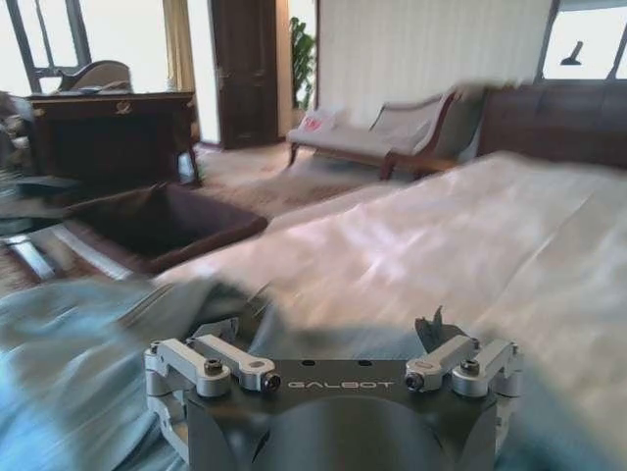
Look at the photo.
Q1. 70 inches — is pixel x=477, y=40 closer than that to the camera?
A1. no

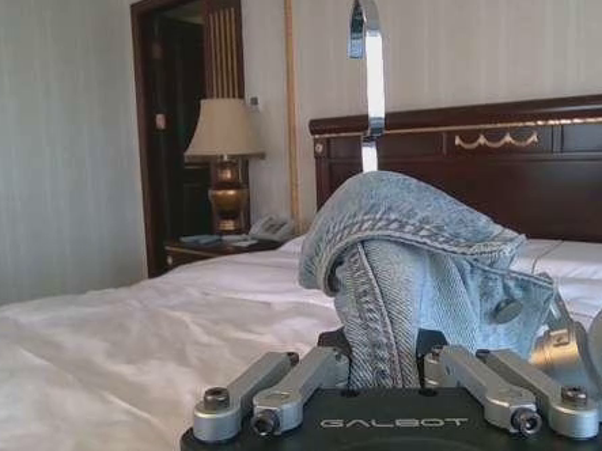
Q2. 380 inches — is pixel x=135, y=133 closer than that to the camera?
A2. yes

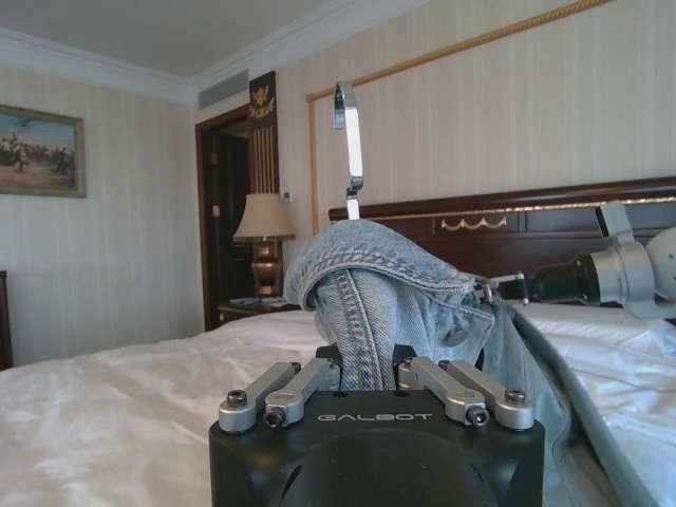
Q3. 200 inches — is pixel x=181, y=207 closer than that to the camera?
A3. yes

